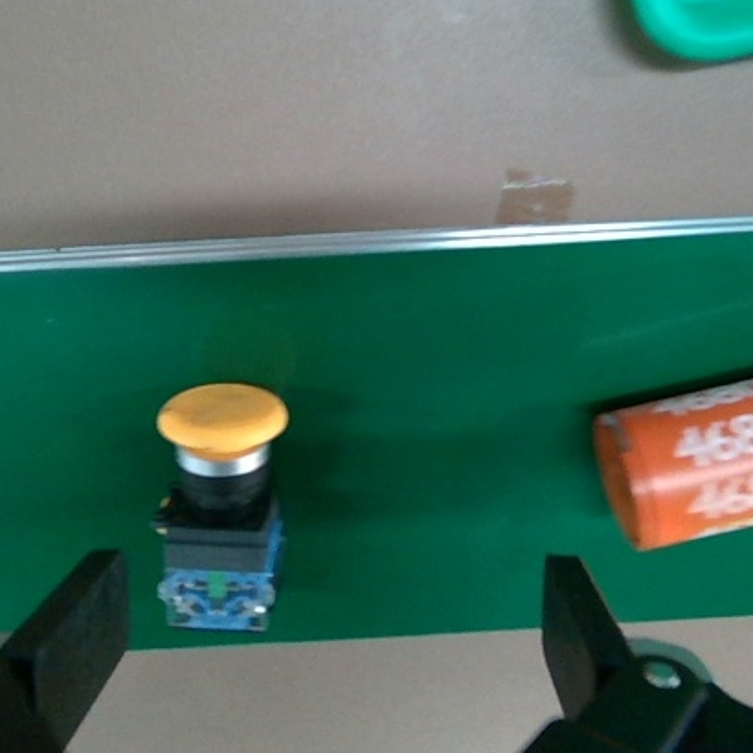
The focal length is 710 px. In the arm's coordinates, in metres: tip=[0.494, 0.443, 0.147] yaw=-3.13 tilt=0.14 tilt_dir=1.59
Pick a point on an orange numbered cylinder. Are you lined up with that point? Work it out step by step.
Orange numbered cylinder: at (750, 452)
Spot straight below the gripper: (353, 431)
Offset right in the image: about 0.123 m
Offset up in the image: about 0.001 m
Image right, in the arm's axes = (cos(yaw), sin(yaw)) = (cos(-3.13), sin(-3.13)) = (-1.000, -0.012)
Image up, in the arm's axes = (-sin(yaw), cos(yaw)) = (0.012, -1.000)
Move = offset right * image right + offset up * image up = 0.123 * (-1.000, -0.012) + 0.001 * (0.012, -1.000) = (-0.123, -0.002) m
Target = tip + move = (0.494, 0.443) + (-0.123, -0.002) = (0.371, 0.441) m
Distance to move = sqrt((-0.123)^2 + (-0.002)^2) = 0.123 m
Lined up (within 0.02 m)? 0.123 >= 0.02, so no
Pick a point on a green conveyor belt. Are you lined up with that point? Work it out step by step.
Green conveyor belt: at (438, 404)
Spot straight below the gripper: (353, 431)
Offset right in the image: about 0.028 m
Offset up in the image: about 0.009 m
Image right, in the arm's axes = (cos(yaw), sin(yaw)) = (cos(-3.13), sin(-3.13)) = (-1.000, -0.012)
Image up, in the arm's axes = (-sin(yaw), cos(yaw)) = (0.012, -1.000)
Move = offset right * image right + offset up * image up = 0.028 * (-1.000, -0.012) + 0.009 * (0.012, -1.000) = (-0.028, -0.009) m
Target = tip + move = (0.494, 0.443) + (-0.028, -0.009) = (0.466, 0.434) m
Distance to move = sqrt((-0.028)^2 + (-0.009)^2) = 0.029 m
Lined up (within 0.02 m)? 0.029 >= 0.02, so no
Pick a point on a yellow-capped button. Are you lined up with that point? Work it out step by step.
Yellow-capped button: at (223, 498)
Spot straight below the gripper: (353, 431)
Offset right in the image: about -0.041 m
Offset up in the image: about -0.013 m
Image right, in the arm's axes = (cos(yaw), sin(yaw)) = (cos(-3.13), sin(-3.13)) = (-1.000, -0.012)
Image up, in the arm's axes = (-sin(yaw), cos(yaw)) = (0.012, -1.000)
Move = offset right * image right + offset up * image up = -0.041 * (-1.000, -0.012) + (-0.013) * (0.012, -1.000) = (0.041, 0.013) m
Target = tip + move = (0.494, 0.443) + (0.041, 0.013) = (0.535, 0.456) m
Distance to move = sqrt(0.041^2 + 0.013^2) = 0.043 m
Lined up (within 0.02 m)? 0.043 >= 0.02, so no
